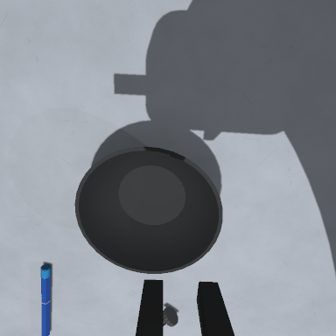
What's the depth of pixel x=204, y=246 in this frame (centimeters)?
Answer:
Pixel x=204, y=246 sits about 20.3 centimeters away.
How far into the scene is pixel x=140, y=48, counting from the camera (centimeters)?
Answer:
Approximately 18.0 centimeters.
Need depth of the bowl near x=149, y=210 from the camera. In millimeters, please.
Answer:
Around 228 millimeters.
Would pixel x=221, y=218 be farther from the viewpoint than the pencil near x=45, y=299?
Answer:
No.
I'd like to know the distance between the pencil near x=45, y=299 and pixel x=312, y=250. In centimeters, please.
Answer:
My estimate is 28.9 centimeters.
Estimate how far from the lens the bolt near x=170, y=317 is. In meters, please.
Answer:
About 0.268 meters from the camera.
